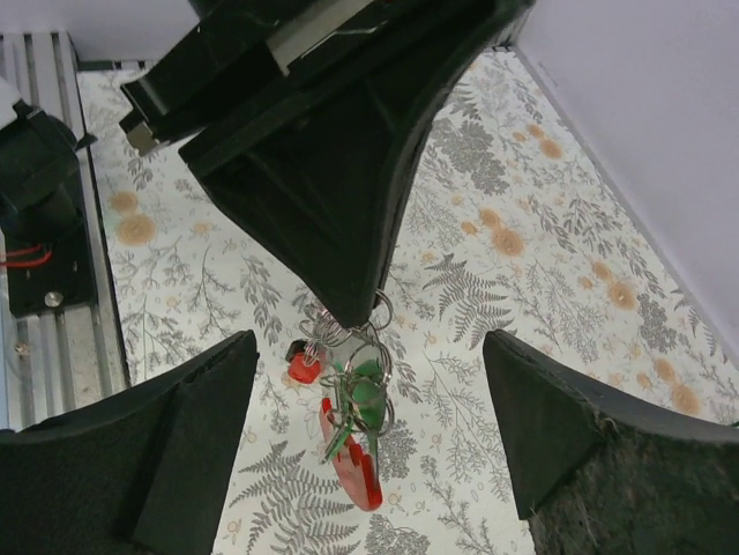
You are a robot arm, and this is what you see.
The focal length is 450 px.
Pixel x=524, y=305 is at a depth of 0.559 metres.
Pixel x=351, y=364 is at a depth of 0.181 metres.
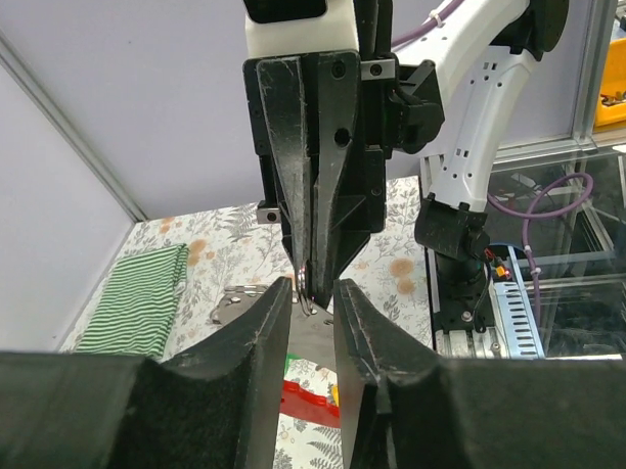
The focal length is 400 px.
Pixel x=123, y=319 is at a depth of 0.757 metres.
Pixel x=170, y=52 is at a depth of 0.744 metres.
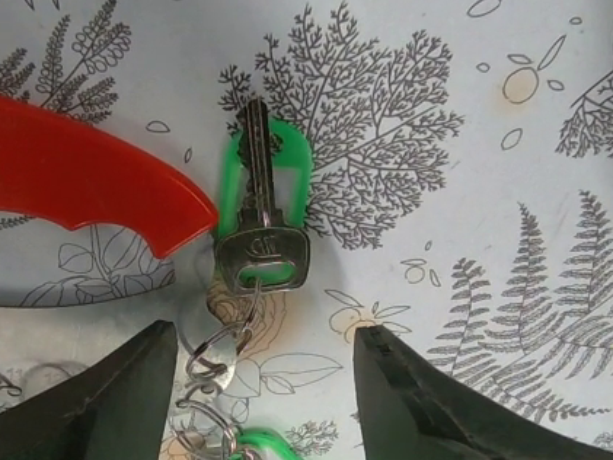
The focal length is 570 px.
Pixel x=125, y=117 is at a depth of 0.131 metres.
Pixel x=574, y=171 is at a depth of 0.160 metres.
